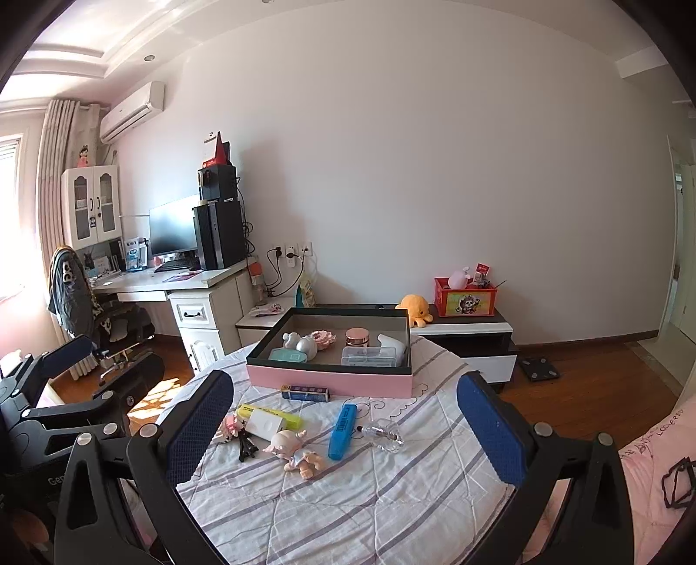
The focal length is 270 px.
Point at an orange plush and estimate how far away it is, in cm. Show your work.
Location: (416, 309)
Opposite edges: (405, 296), (426, 324)
Apparent size = sqrt((426 - 405)**2 + (324 - 296)**2) = 35 px
Real size ~ 18.2 cm
Distance = focal length * real size / apparent size = 270 * 18.2 / 35 = 140.4 cm
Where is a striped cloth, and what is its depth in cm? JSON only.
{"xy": [370, 500], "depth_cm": 23.5}
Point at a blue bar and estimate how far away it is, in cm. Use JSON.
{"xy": [342, 430], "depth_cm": 33.2}
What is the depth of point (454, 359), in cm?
48.5
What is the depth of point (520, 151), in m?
1.202
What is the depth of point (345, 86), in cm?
125.0
